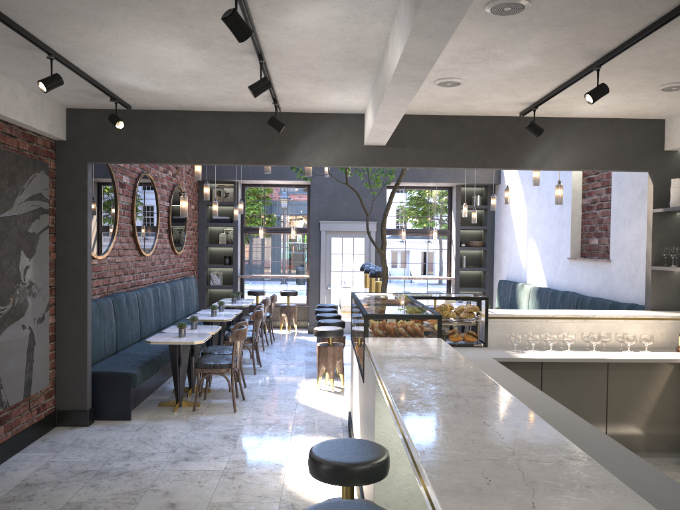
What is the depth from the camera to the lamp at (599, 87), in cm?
395.4
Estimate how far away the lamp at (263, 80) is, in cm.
389.2
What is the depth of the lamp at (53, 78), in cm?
385.0
